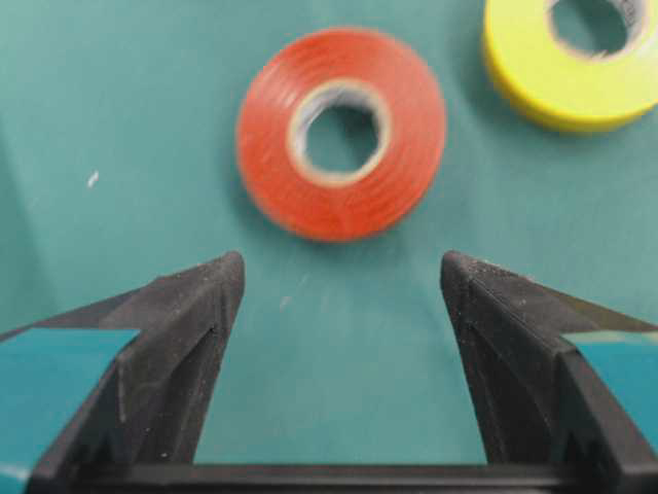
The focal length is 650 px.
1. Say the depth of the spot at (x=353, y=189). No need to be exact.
229 millimetres.
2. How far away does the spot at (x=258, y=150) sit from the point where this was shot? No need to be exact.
235 millimetres.
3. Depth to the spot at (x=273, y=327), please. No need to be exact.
246 millimetres.
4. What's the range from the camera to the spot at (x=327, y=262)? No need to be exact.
246 millimetres.
